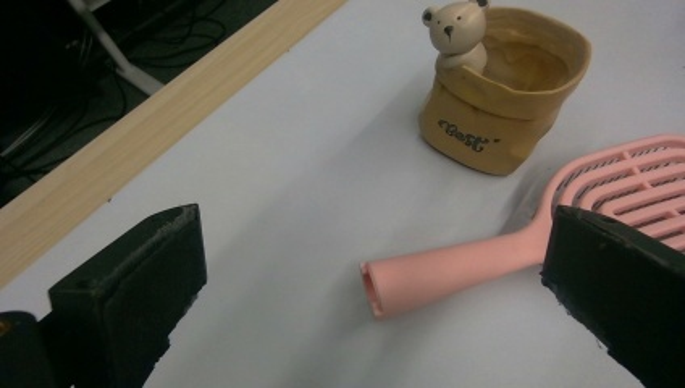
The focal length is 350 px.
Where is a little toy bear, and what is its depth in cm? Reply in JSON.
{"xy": [454, 21], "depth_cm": 17.4}
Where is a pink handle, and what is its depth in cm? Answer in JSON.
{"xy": [409, 280], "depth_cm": 17.8}
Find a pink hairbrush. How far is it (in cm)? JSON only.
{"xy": [621, 181], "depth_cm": 19.2}
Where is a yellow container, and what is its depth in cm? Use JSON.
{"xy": [491, 110], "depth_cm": 19.3}
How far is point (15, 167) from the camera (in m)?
1.249
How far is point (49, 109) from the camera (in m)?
1.368
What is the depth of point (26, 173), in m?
1.230
